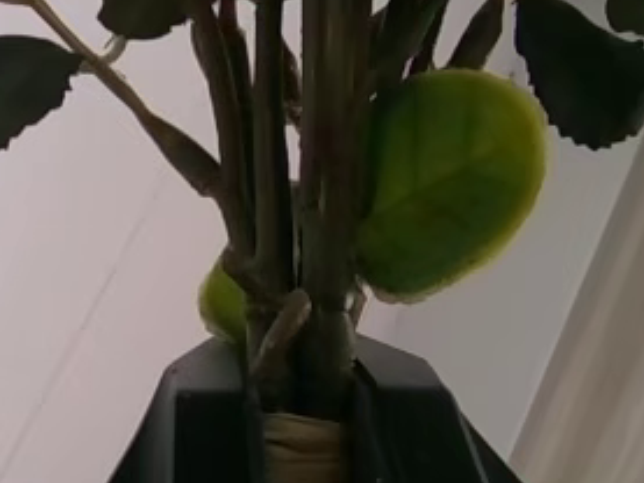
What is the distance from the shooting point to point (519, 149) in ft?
0.31

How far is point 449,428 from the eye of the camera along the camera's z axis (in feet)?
0.27

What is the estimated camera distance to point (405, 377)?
89 mm

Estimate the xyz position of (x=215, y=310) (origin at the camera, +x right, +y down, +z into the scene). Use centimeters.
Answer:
(-1.2, 0.8, 9.9)

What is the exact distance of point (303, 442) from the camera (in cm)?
8.4

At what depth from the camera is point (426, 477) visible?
0.07 meters

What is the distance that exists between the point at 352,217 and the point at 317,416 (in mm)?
20

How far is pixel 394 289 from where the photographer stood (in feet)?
0.31

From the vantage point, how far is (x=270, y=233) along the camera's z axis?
0.311 ft

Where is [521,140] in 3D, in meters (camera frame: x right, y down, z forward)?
(0.019, -0.010, 0.094)

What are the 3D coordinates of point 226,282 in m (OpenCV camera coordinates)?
(-0.011, 0.005, 0.100)

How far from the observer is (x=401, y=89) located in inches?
3.90

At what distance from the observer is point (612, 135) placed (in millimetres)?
108
